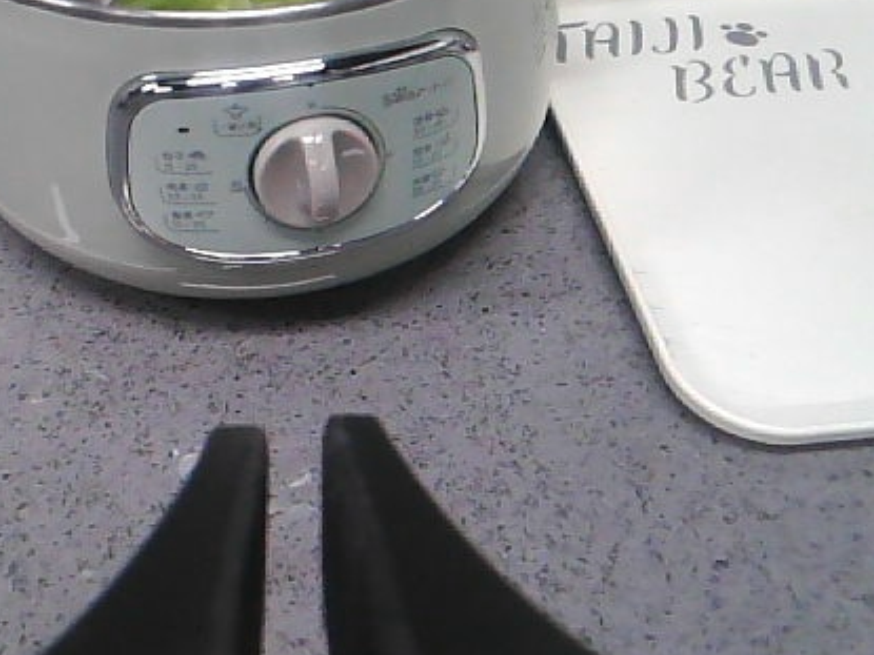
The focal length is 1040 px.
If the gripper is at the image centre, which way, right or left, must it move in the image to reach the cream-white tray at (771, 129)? right
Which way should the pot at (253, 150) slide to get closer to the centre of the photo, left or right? right
